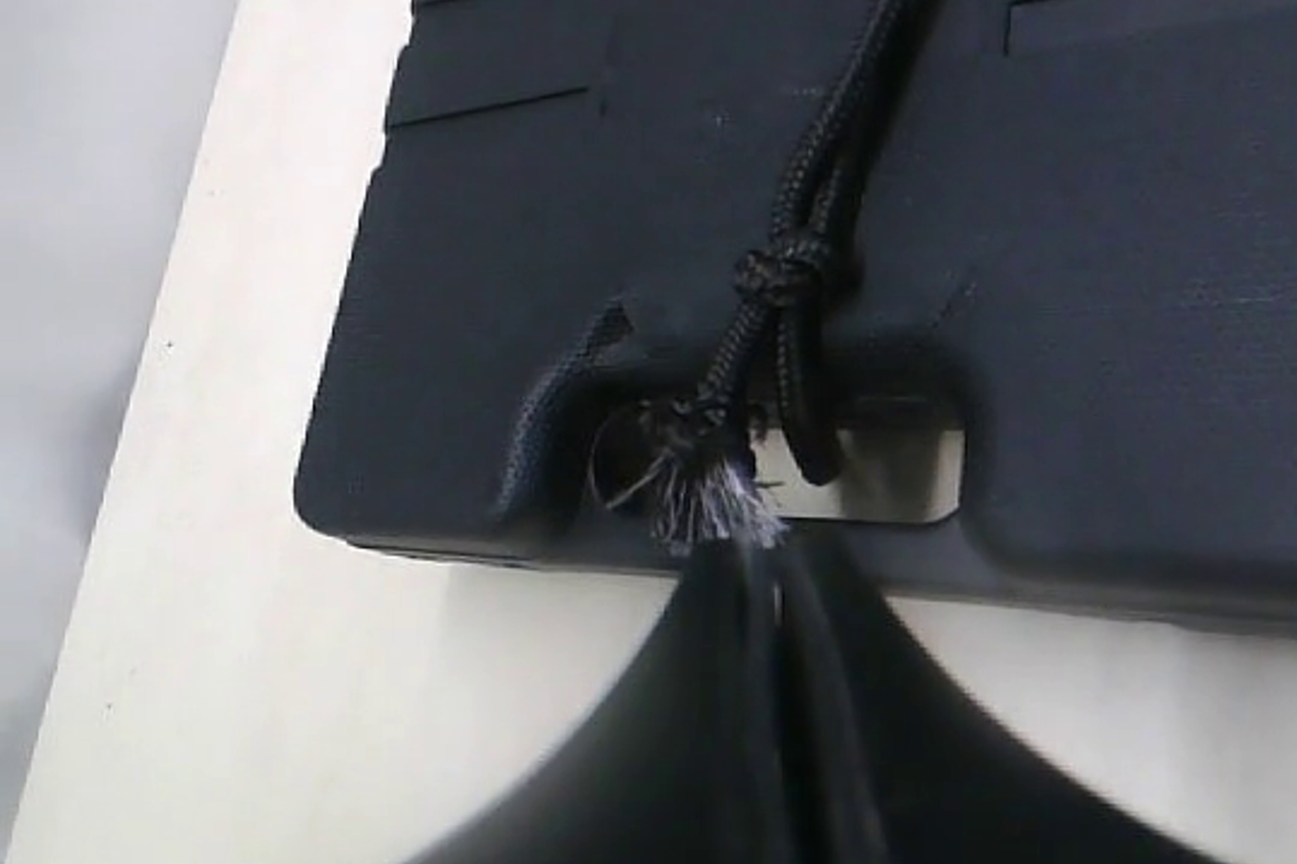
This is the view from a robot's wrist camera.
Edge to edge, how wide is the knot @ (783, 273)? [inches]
0.5 inches
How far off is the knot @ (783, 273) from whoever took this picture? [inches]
8.7 inches
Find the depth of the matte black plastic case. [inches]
7.8 inches
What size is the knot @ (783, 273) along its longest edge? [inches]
0.8 inches
